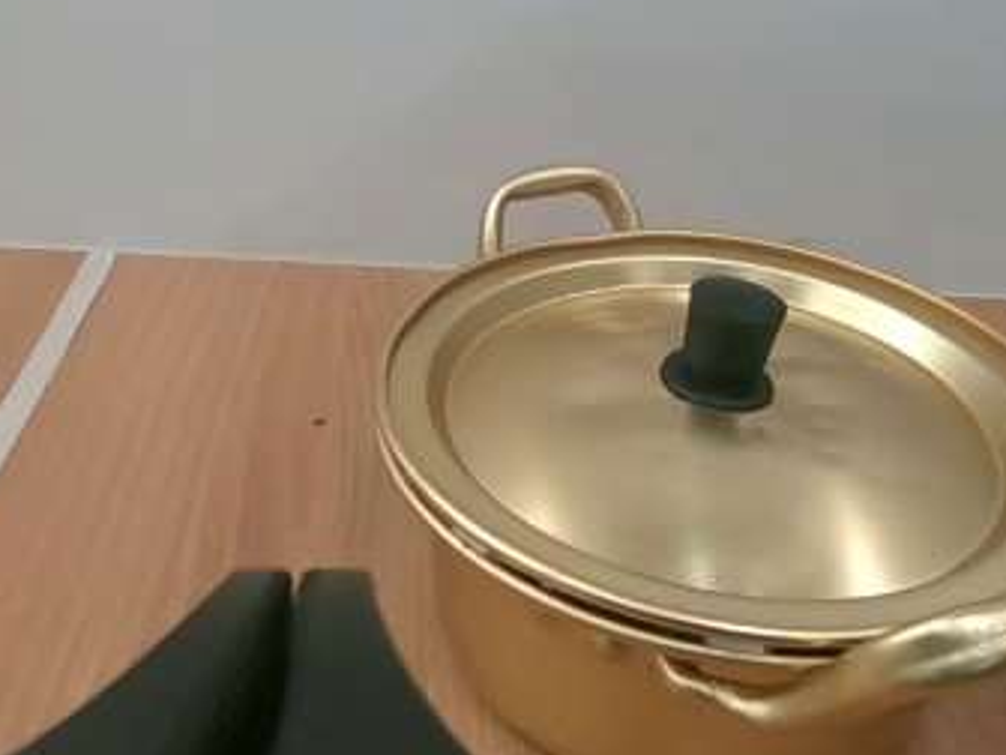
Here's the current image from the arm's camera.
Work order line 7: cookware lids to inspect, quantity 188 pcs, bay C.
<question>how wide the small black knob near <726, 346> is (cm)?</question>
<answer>2.1 cm</answer>
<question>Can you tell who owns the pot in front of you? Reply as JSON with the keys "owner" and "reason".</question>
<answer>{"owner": null, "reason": "I can't tell who owns the pot from a photo."}</answer>
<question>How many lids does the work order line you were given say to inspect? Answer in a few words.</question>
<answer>188 pcs</answer>
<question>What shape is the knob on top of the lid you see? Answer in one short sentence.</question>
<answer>It is shaped like a top hat, with a wide brim at its base.</answer>
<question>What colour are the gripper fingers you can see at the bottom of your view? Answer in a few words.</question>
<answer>Dark, close to black.</answer>
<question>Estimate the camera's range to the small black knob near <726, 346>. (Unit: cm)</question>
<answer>26.8 cm</answer>
